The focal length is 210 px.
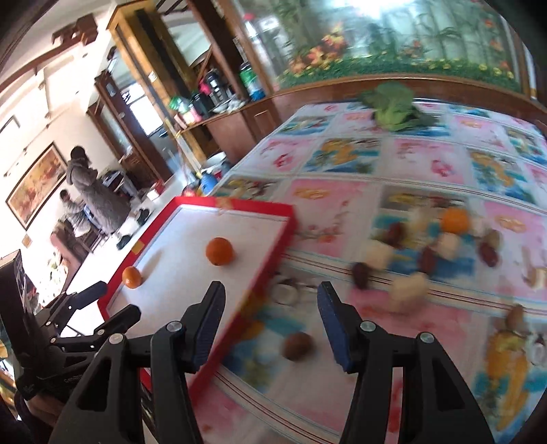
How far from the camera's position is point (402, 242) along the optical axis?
0.188 metres

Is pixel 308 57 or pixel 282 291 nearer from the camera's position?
pixel 282 291

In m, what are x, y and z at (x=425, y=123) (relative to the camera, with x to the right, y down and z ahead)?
(0.299, -0.208, 0.287)

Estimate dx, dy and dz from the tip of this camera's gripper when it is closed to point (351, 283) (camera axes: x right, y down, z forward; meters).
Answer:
(0.075, 0.013, 0.055)

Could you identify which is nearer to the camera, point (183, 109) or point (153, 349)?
point (153, 349)

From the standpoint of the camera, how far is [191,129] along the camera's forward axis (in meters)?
1.840

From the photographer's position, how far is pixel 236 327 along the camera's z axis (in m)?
0.181

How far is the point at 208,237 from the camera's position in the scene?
30.5 cm

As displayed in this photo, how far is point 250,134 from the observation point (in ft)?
4.752

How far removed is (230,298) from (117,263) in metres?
2.656

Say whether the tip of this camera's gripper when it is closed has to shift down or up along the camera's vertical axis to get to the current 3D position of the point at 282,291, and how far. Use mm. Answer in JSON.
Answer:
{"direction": "down", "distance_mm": 25}

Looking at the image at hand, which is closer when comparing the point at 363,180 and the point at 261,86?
the point at 363,180

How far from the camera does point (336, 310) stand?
8.7 centimetres

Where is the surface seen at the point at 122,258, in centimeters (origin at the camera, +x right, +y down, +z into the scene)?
(-185.2, 34.2, 213.5)

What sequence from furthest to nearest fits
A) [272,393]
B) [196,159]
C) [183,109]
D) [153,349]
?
[196,159] > [183,109] > [272,393] > [153,349]

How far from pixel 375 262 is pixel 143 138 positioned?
153.81 inches

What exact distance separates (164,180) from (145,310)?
368.9cm

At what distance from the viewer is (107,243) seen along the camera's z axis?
2.729 m

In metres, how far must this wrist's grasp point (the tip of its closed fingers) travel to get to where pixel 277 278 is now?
0.095

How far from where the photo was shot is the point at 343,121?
0.445 meters

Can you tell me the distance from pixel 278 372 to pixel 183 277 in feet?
0.590

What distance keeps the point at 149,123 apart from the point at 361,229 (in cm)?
487.5

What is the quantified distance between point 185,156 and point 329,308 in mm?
2390

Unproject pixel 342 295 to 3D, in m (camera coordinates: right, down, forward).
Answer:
(0.066, 0.060, 0.181)

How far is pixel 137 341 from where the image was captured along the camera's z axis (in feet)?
0.216

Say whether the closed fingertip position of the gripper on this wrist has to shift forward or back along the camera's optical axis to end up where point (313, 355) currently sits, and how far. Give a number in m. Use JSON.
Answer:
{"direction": "forward", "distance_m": 0.023}

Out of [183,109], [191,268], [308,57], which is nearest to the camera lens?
[191,268]
